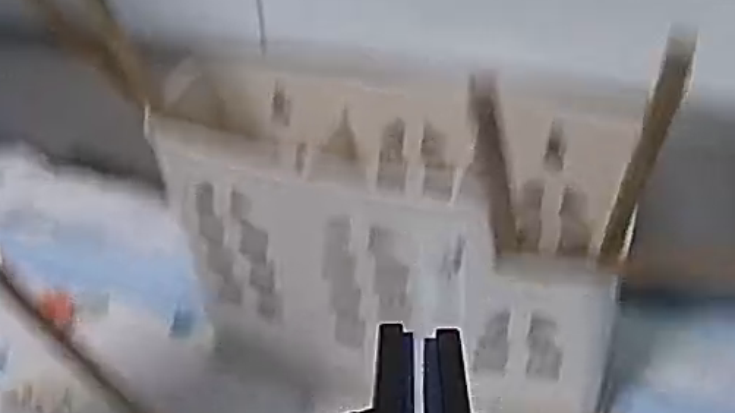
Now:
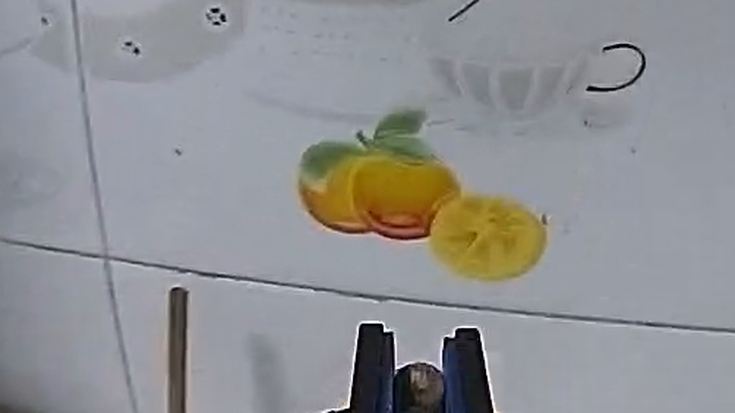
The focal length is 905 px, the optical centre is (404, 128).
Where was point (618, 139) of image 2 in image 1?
out of view
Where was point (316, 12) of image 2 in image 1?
out of view
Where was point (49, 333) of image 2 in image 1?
out of view
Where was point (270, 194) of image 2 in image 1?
out of view
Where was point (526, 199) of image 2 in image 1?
out of view
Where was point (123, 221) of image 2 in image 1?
out of view
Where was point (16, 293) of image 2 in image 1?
out of view
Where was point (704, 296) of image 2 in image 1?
out of view
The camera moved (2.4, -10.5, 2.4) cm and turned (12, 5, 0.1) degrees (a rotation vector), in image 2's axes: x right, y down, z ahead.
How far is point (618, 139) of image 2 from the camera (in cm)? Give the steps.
In image 1: out of view, so can't triangulate
Depth by eye ≈ 32.7 cm
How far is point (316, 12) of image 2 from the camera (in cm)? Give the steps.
In image 1: out of view, so can't triangulate
Depth by eye ≈ 33.6 cm
